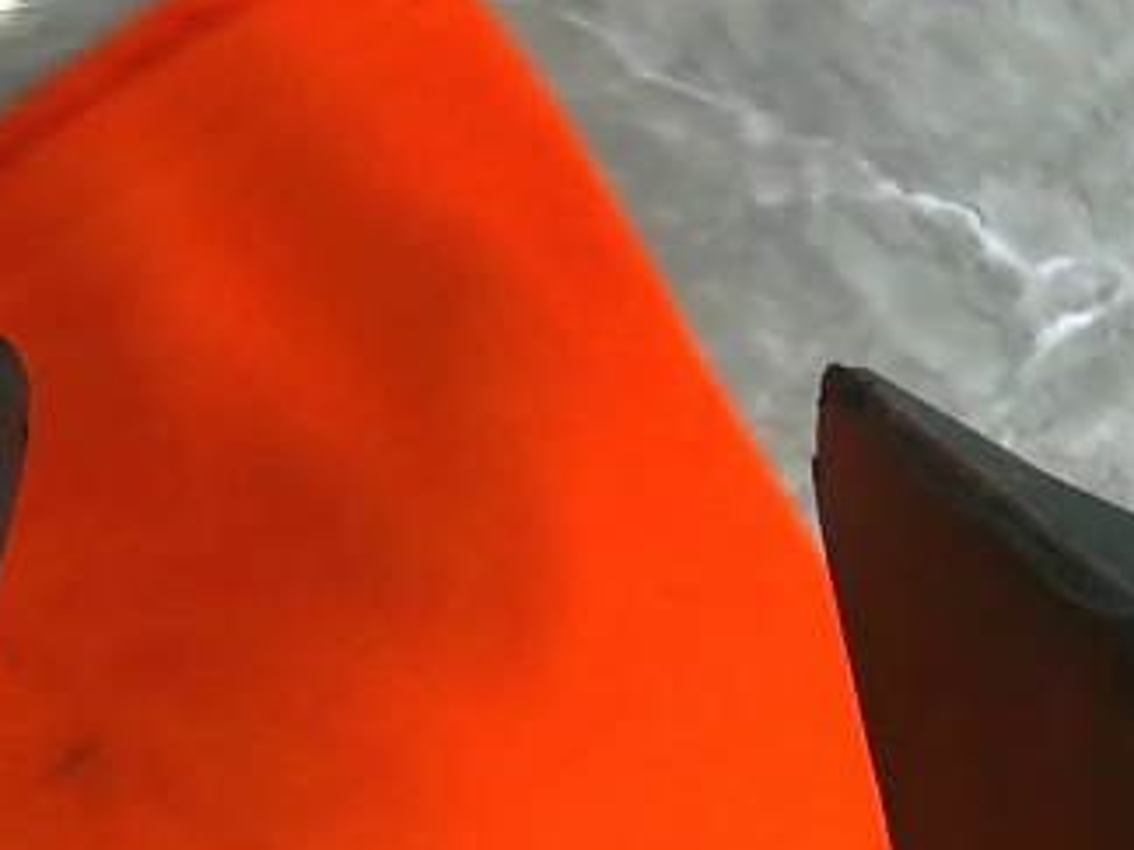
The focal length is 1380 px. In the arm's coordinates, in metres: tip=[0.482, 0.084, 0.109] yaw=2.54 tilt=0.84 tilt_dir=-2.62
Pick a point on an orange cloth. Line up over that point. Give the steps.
Orange cloth: at (411, 715)
Going straight down, the gripper lands at: (214, 263)
Gap right in the image ≈ 0.037 m
Gap up in the image ≈ -0.087 m
Image right, in the arm's axes = (cos(yaw), sin(yaw)) = (cos(2.54), sin(2.54)) = (-0.824, 0.566)
Image up, in the arm's axes = (-sin(yaw), cos(yaw)) = (-0.566, -0.824)
Move = gap right * image right + gap up * image up = 0.037 * (-0.824, 0.566) + (-0.087) * (-0.566, -0.824) = (0.019, 0.093) m
New position = tip + move = (0.482, 0.084) + (0.019, 0.093) = (0.501, 0.177) m
Distance to move = sqrt(0.019^2 + 0.093^2) = 0.095 m
Lined up before moving (within 0.02 m)? 0.095 >= 0.02, so no
